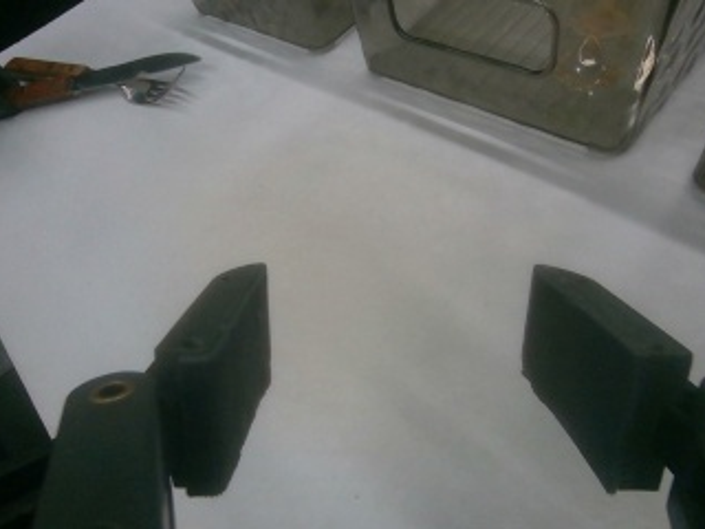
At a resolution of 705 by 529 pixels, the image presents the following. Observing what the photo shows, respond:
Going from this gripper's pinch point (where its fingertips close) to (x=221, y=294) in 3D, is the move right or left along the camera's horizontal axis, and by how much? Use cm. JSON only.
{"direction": "left", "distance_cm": 3.3}

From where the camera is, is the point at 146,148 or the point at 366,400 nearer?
the point at 366,400

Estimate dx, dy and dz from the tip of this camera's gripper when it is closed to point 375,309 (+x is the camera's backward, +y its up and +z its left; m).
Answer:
(-0.080, -0.012, 0.000)

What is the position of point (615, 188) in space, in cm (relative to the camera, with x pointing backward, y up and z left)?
(-19.6, 3.1, -10.8)

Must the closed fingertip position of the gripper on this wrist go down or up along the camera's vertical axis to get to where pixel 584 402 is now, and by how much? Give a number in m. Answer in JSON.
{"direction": "down", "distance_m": 0.017}

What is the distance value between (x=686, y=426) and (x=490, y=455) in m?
0.095

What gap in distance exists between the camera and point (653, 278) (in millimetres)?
171

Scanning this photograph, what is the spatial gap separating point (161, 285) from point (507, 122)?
0.601 ft

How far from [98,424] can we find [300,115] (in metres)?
0.237

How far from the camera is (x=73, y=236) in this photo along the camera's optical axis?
263mm

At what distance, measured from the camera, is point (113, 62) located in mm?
364

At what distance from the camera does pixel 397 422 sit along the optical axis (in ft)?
0.545

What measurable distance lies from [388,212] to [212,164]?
0.112 metres

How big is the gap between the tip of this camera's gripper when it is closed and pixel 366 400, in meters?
0.074

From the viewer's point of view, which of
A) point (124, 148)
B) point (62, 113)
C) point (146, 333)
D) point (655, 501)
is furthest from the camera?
point (62, 113)

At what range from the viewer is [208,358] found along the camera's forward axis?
0.067 meters

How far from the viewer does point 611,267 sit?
17.8cm

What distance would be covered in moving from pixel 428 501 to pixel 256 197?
162 mm

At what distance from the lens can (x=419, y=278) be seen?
195 millimetres

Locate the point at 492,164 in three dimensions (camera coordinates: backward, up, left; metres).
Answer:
(-0.218, 0.046, -0.064)

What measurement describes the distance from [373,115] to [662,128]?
13.5 centimetres

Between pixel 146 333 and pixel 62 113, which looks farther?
pixel 62 113

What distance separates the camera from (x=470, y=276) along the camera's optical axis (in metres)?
0.190

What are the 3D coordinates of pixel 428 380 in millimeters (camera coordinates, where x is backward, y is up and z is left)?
(-172, -41, -27)

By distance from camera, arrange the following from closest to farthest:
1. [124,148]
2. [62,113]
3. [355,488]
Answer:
[355,488] → [124,148] → [62,113]

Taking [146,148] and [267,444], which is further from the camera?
[146,148]

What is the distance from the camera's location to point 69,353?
21.8cm
